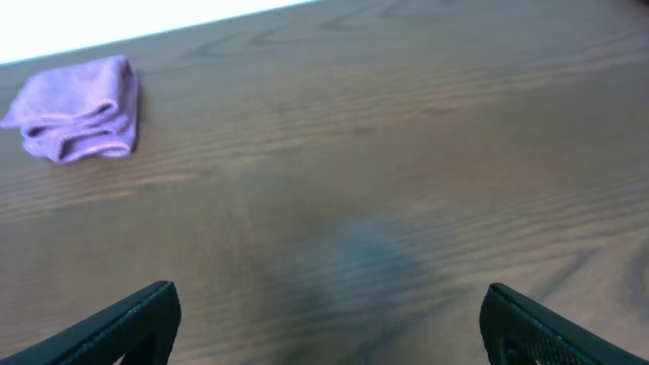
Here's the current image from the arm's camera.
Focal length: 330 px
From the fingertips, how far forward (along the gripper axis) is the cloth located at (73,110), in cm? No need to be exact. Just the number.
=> 27
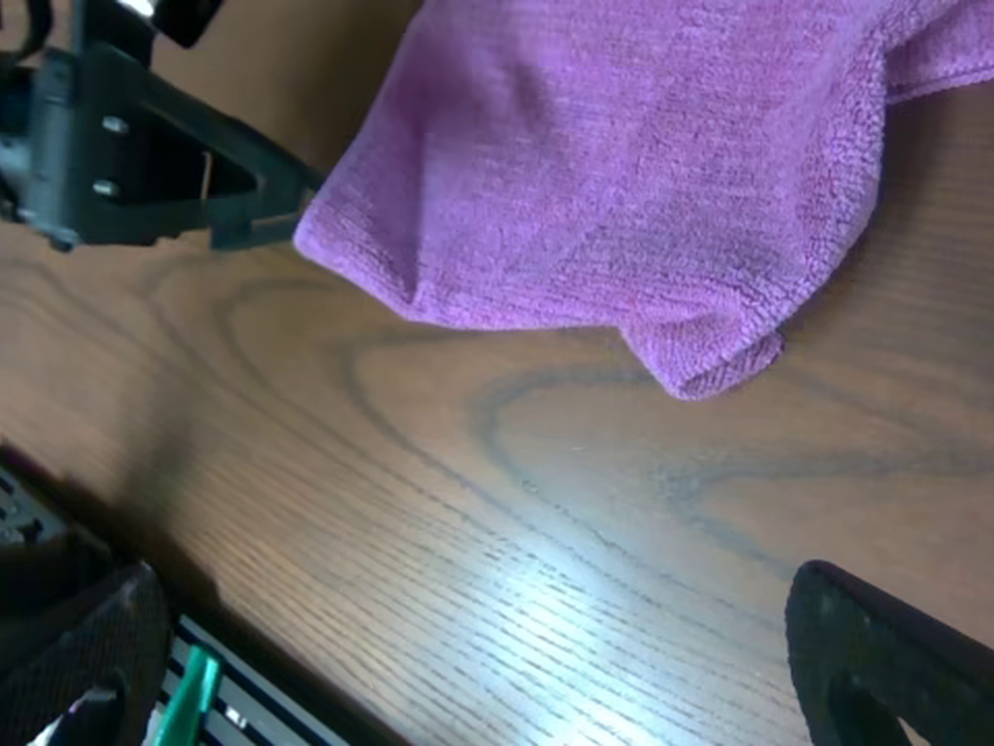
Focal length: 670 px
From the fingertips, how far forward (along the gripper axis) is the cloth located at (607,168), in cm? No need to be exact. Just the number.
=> 23
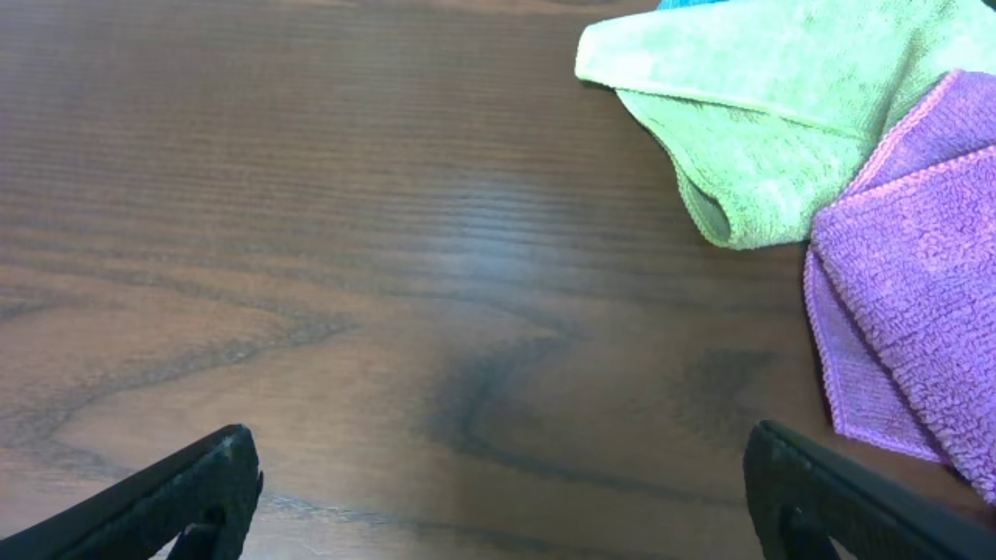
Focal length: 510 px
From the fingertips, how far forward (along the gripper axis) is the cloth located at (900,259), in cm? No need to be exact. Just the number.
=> 10
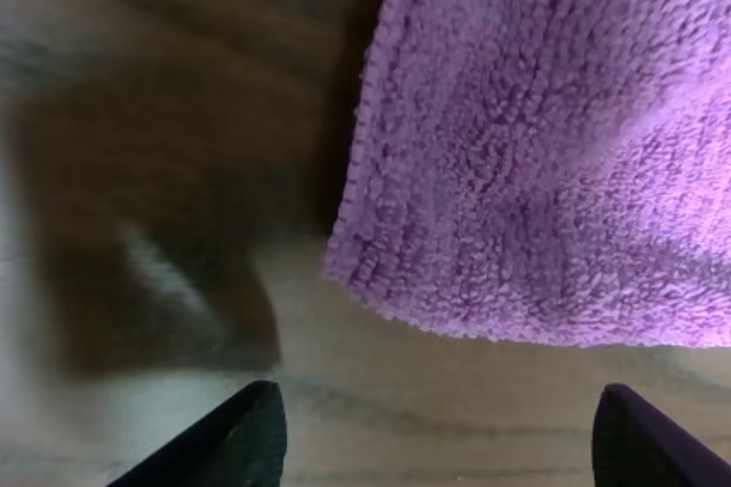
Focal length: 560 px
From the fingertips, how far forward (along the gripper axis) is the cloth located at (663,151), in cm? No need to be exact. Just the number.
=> 5
